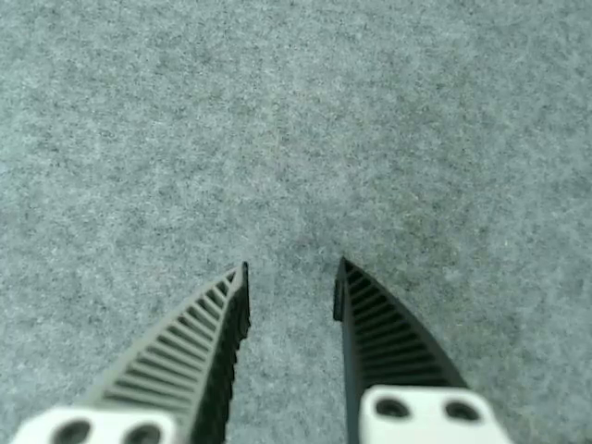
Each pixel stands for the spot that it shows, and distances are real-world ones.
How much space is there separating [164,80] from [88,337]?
117 millimetres

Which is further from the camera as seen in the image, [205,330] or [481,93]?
[481,93]

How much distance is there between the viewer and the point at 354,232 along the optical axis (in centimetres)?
19.6

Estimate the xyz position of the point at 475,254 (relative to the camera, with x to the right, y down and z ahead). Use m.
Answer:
(0.093, 0.018, 0.207)

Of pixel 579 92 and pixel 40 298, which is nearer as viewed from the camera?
pixel 40 298

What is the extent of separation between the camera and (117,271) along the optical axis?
17.9 cm

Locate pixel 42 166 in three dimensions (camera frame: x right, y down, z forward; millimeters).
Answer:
(-105, -22, 183)

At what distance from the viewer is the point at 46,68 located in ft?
0.622

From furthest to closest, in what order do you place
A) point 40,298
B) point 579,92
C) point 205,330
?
point 579,92 > point 40,298 > point 205,330

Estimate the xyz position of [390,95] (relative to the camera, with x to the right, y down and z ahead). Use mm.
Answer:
(51, -59, 205)

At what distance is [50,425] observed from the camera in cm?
6.7

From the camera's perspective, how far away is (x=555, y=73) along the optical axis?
0.216m

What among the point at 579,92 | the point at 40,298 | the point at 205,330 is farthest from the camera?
the point at 579,92

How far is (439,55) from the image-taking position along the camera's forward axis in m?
0.212

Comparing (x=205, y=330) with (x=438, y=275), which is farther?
(x=438, y=275)

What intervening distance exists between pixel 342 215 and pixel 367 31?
0.308 ft

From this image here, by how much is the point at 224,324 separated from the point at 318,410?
0.105 meters

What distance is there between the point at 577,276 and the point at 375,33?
0.157m

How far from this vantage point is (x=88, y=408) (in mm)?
72

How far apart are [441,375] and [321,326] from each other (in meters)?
0.108

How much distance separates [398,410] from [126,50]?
18.9cm

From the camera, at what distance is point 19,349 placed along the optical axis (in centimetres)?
17.2

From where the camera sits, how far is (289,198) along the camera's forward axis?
0.193m
